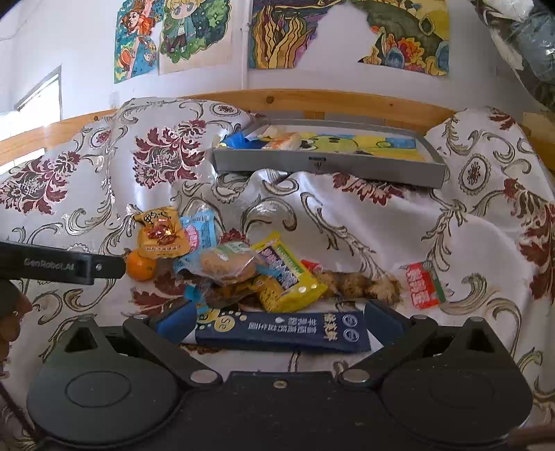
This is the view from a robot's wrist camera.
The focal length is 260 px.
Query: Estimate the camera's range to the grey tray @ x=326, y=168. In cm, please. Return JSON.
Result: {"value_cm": 34.7}
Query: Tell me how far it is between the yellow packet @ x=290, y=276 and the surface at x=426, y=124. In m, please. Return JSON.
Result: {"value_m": 0.502}
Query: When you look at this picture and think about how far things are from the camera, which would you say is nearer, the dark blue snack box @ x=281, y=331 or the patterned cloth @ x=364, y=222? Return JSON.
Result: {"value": "dark blue snack box"}
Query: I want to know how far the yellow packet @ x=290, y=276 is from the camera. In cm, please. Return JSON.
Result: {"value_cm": 23.4}
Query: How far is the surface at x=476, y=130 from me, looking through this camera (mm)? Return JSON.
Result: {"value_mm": 315}
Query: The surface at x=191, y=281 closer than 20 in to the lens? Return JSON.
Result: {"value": true}
